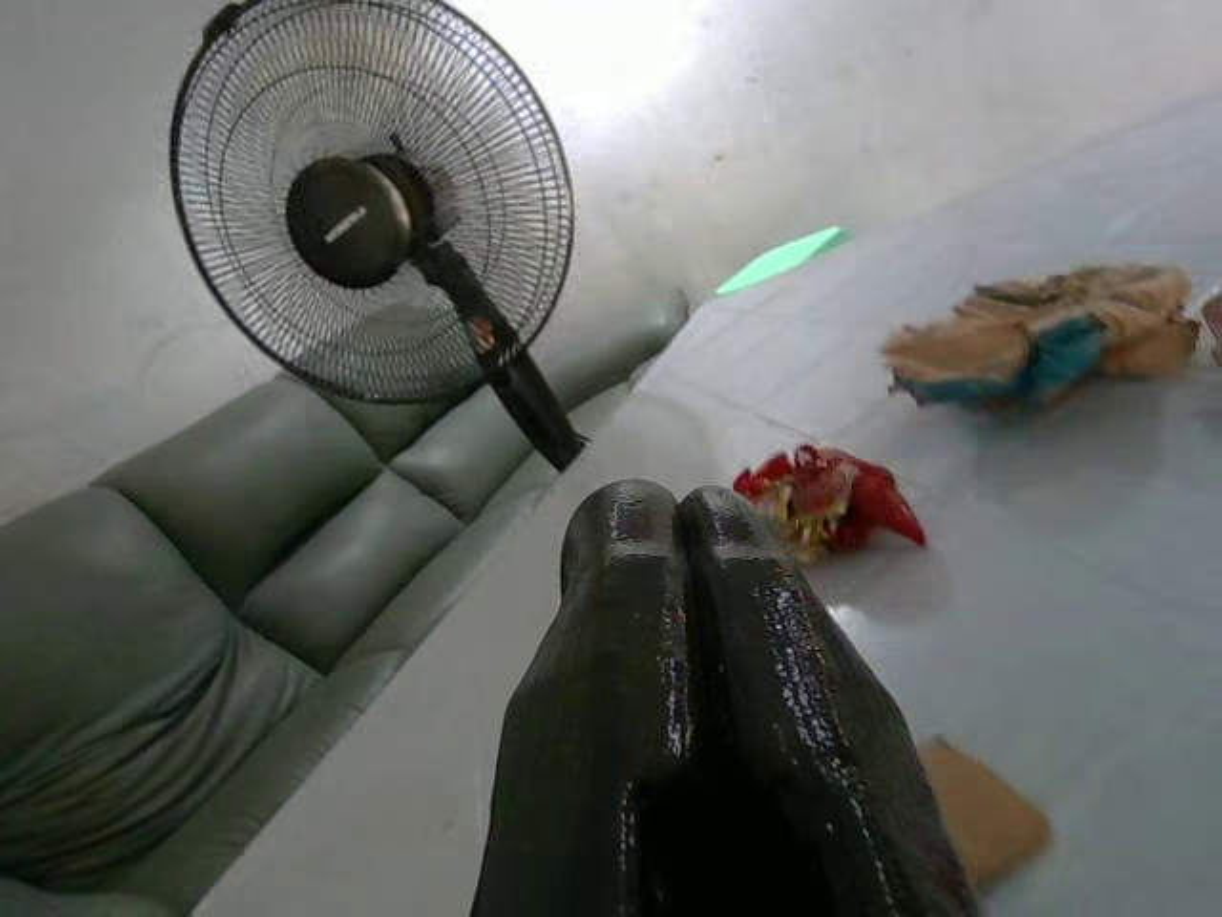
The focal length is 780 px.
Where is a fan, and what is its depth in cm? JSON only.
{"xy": [375, 191], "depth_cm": 75.2}
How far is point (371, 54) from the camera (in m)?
0.726
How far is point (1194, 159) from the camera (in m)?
0.513
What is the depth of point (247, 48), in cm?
71.2
